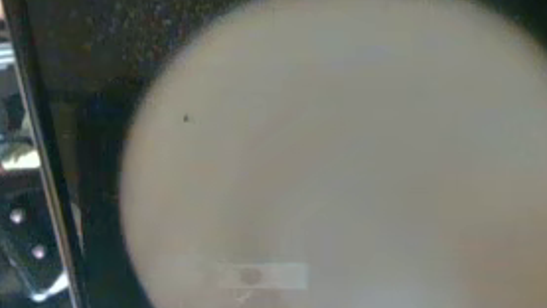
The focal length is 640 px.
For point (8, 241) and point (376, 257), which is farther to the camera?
point (8, 241)

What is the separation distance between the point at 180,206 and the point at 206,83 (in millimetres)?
15

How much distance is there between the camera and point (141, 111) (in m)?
0.073

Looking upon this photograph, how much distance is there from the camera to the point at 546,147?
68 millimetres

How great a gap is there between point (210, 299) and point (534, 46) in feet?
0.156

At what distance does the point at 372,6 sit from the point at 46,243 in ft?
1.050

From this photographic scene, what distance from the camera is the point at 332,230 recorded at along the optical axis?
7.4 cm

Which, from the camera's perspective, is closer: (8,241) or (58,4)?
(58,4)

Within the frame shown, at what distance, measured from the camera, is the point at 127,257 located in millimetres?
79

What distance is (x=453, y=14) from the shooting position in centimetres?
6.5

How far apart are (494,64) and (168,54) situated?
3.4 cm

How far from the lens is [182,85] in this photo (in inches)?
2.82

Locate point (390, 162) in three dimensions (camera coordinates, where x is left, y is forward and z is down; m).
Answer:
(-0.013, 0.071, 0.001)

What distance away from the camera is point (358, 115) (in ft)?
0.228

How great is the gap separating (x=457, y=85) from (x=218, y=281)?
0.036 meters

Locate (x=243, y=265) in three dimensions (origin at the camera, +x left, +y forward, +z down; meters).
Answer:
(0.003, 0.077, 0.013)

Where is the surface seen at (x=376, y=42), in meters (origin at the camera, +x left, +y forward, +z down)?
(-0.011, 0.067, -0.012)

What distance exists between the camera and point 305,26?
0.068 m

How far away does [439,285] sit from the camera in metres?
0.074

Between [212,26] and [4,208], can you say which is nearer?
[212,26]
